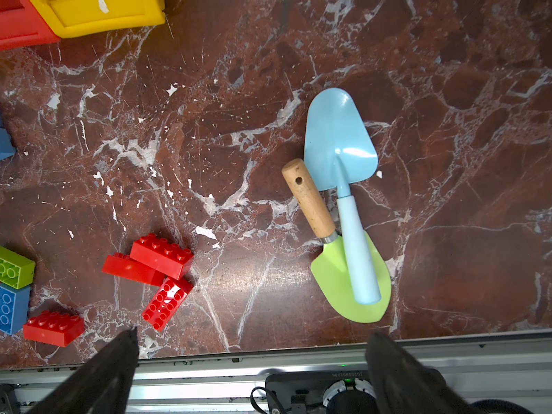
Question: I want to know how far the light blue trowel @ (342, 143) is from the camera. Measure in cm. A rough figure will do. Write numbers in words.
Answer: Twenty-five centimetres

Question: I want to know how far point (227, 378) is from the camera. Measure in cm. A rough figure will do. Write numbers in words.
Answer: Thirty-one centimetres

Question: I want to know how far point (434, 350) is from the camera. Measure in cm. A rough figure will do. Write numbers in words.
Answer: Twenty-nine centimetres

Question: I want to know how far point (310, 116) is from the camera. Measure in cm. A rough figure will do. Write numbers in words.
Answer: Twenty-three centimetres

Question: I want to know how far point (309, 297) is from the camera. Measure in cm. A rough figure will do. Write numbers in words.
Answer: Twenty-eight centimetres

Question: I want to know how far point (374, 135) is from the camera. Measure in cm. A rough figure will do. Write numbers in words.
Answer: Twenty-five centimetres

